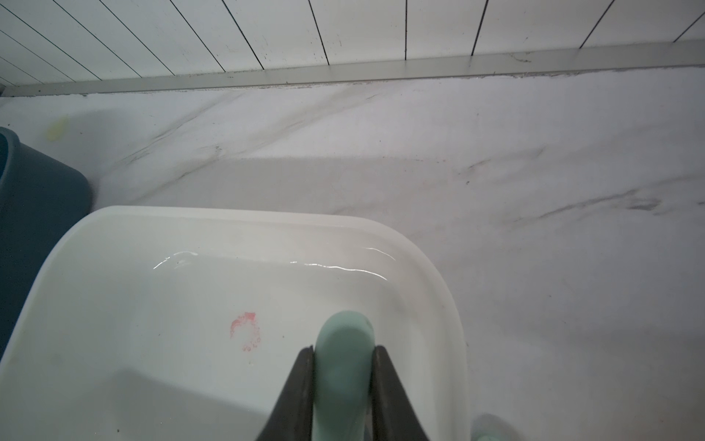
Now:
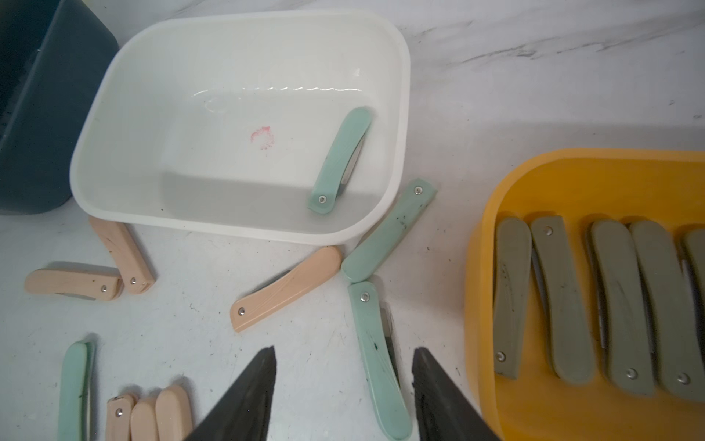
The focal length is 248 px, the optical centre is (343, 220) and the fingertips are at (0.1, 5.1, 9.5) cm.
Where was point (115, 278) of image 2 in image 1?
out of view
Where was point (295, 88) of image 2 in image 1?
[287, 262]
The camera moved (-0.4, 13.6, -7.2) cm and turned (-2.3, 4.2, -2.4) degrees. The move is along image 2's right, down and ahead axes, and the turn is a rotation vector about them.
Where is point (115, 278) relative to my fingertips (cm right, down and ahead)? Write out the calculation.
In image 1: out of view, so can't triangulate
Estimated depth ≈ 21.8 cm
Right of the camera ≈ -20.1 cm
Down from the camera ≈ 4.8 cm
From the fingertips = (right, down, depth) - fingertips = (-20.1, 4.8, 21.8) - (0.1, 5.1, 9.5) = (-20.2, -0.3, 12.3) cm
If I closed now, would that point be between the fingertips? no
